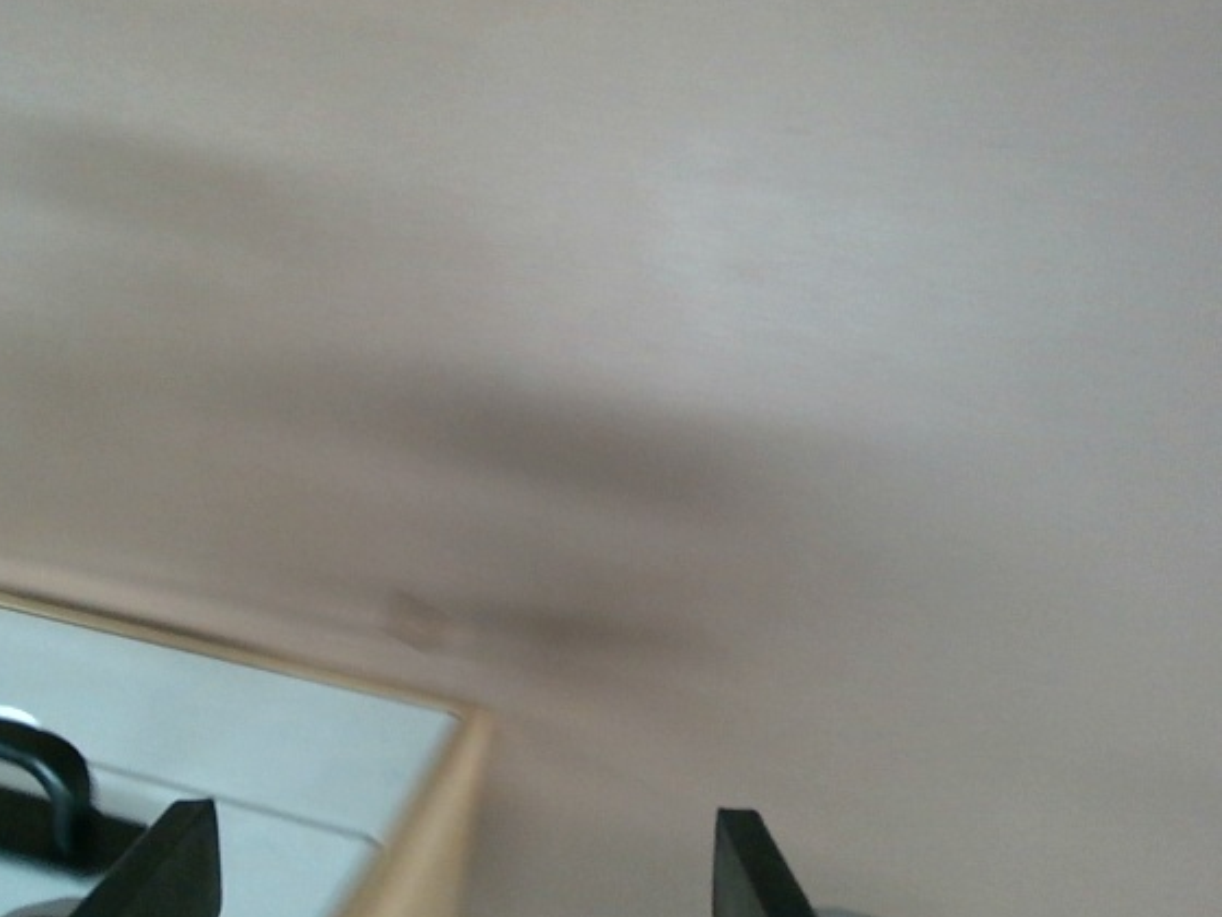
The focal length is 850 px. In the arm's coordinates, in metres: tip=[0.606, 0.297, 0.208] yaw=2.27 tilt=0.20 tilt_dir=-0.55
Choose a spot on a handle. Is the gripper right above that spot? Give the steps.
Handle: at (46, 754)
Going straight down, the gripper lands at: (593, 567)
Error right in the picture ≈ -0.150 m
Error up in the picture ≈ -0.026 m
Picture right, in the arm's axes = (cos(yaw), sin(yaw)) = (cos(2.27), sin(2.27)) = (-0.644, 0.765)
Picture up, in the arm's axes = (-sin(yaw), cos(yaw)) = (-0.765, -0.644)
Move = error right * picture right + error up * picture up = -0.150 * (-0.644, 0.765) + (-0.026) * (-0.765, -0.644) = (0.116, -0.098) m
Goal = tip + move = (0.606, 0.297) + (0.116, -0.098) = (0.722, 0.199) m
Distance to move = sqrt(0.116^2 + (-0.098)^2) = 0.152 m
Lined up (within 0.02 m)? 0.152 >= 0.02, so no
